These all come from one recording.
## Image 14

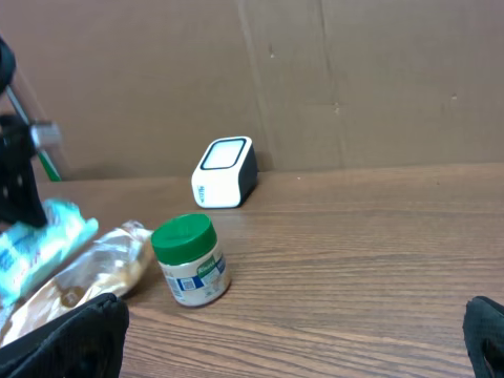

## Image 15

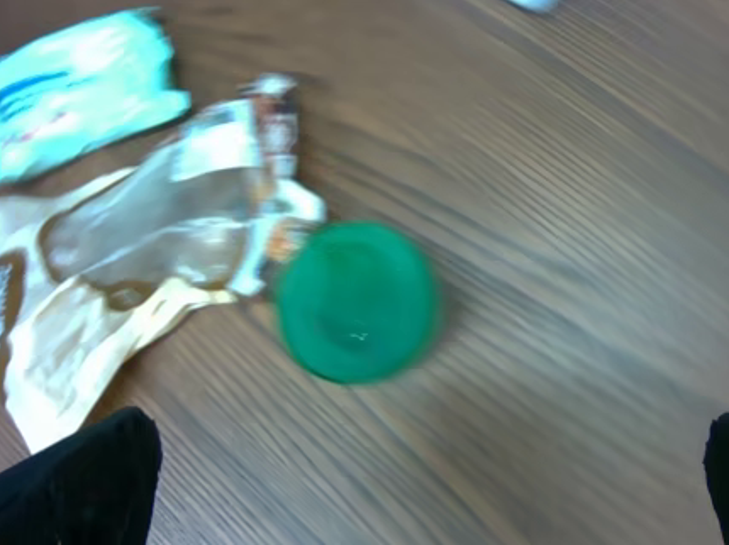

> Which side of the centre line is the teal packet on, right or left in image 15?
left
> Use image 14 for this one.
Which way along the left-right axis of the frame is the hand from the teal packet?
right
